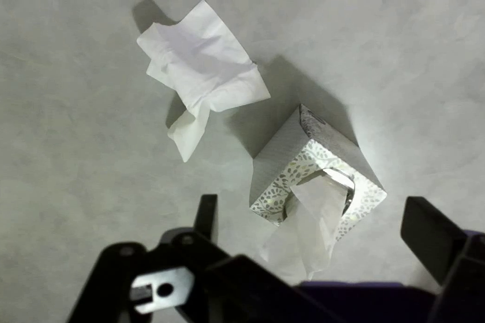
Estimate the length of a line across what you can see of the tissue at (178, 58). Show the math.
True span: about 12.6 cm
Endpoints: (152, 24), (218, 111)
Apparent span = sqrt((218 - 152)^2 + (111 - 24)^2) = 109 px
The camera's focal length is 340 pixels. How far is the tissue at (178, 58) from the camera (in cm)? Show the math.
Depth = focal length * true span / apparent span = 340 * 12.6 / 109 = 39.3 cm
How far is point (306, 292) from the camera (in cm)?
9.1
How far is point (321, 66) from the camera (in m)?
0.45
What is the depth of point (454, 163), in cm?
49.2
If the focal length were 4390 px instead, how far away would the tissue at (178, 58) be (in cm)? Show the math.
Depth = focal length * true span / apparent span = 4390 * 12.6 / 109 = 507.5 cm
